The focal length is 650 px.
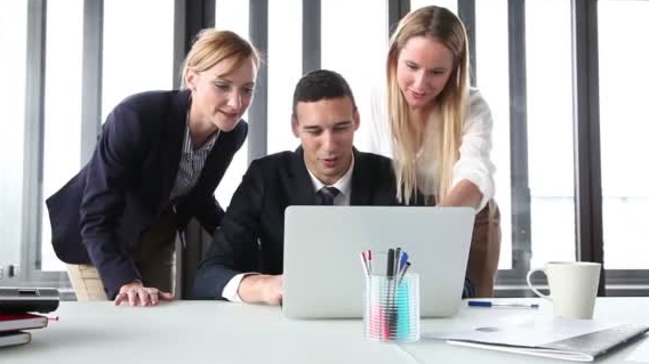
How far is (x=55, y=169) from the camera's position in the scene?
265 centimetres

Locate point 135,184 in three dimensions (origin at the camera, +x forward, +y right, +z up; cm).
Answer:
(185, -54, -1)

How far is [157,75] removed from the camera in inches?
105

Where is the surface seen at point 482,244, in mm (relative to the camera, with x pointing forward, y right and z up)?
(2110, 517, -205)

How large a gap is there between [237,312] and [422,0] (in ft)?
6.68

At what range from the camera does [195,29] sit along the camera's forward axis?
2619 millimetres

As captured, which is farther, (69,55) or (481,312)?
(69,55)

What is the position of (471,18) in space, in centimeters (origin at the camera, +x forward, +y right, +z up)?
(282, 64, 71)

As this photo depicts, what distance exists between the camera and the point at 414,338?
0.85 m

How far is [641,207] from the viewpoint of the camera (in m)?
2.91

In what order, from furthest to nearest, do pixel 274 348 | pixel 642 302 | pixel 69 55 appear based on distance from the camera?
pixel 69 55, pixel 642 302, pixel 274 348

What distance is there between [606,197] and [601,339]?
223 cm

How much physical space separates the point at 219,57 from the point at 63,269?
1353 millimetres

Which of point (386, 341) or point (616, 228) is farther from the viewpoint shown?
point (616, 228)

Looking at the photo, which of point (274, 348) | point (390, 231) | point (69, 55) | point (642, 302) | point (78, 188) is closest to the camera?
point (274, 348)

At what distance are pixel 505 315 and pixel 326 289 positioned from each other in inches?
13.2

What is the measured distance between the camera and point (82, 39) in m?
2.69

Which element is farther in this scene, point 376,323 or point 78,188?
point 78,188

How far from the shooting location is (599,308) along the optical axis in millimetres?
1237

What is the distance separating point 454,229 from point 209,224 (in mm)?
1192

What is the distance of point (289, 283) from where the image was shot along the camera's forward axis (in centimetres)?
101

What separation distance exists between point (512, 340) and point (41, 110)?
2.36m

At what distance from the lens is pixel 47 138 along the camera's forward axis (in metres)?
2.64
